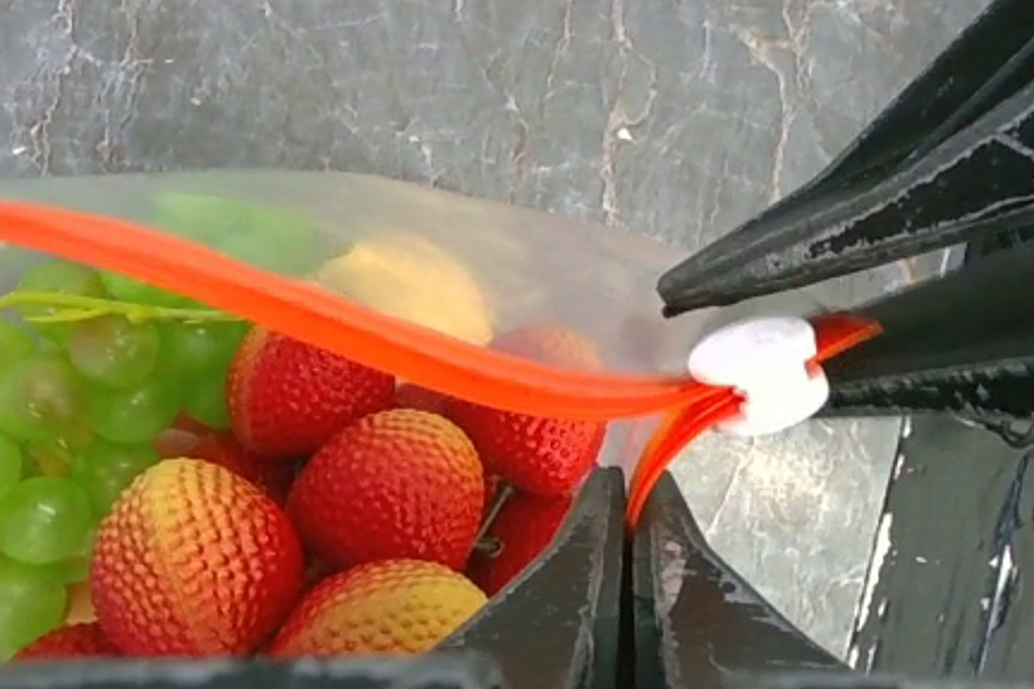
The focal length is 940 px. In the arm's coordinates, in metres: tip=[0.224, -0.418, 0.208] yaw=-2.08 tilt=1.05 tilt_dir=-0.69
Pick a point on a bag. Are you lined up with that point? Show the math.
Bag: at (106, 352)
Where the gripper would land if it went straight down: (548, 488)
Gap right in the image ≈ -0.091 m
Gap up in the image ≈ 0.028 m
Image right, in the arm's axes = (cos(yaw), sin(yaw)) = (cos(-2.08), sin(-2.08)) = (-0.487, -0.873)
Image up, in the arm's axes = (-sin(yaw), cos(yaw)) = (0.873, -0.487)
Move = gap right · image right + gap up · image up = -0.091 · (-0.487, -0.873) + 0.028 · (0.873, -0.487) = (0.069, 0.066) m
New position = tip + move = (0.224, -0.418) + (0.069, 0.066) = (0.293, -0.352) m
Distance to move = √(0.069² + 0.066²) = 0.095 m
Lined up (within 0.02 m)? 0.095 ≥ 0.02, so no
